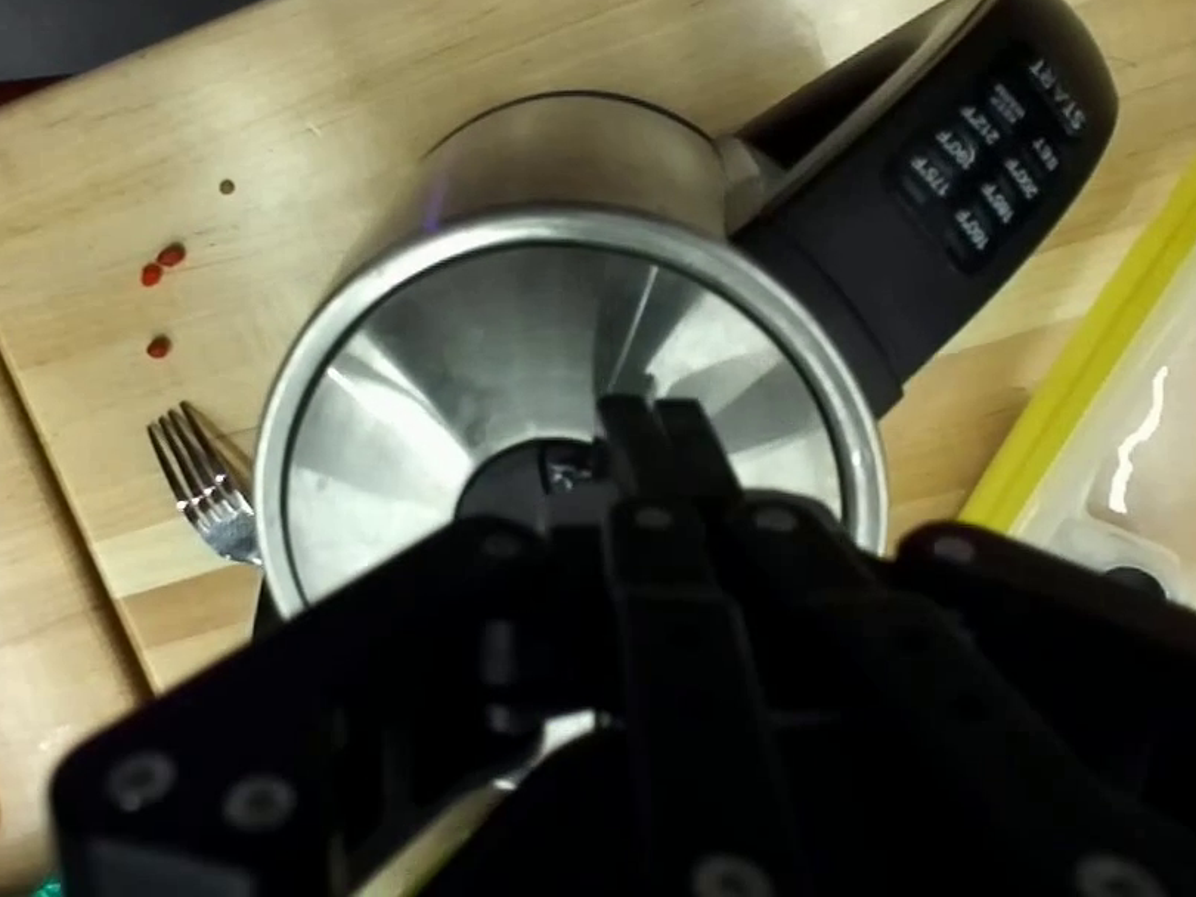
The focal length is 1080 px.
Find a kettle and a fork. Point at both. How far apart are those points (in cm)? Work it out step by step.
Kettle: at (616, 251), depth ≈ 18.5 cm
Fork: at (203, 485), depth ≈ 43.7 cm
Offset across the image ≈ 14.8 cm
Depth offset = 43.7 - 18.5 = 25.2 cm
Distance = √(offset across the image² + depth offset²) = √(14.8² + 25.2²) = 29.2 cm
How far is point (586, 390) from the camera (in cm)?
18.8
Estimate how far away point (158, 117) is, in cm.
41.0
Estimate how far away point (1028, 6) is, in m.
0.21
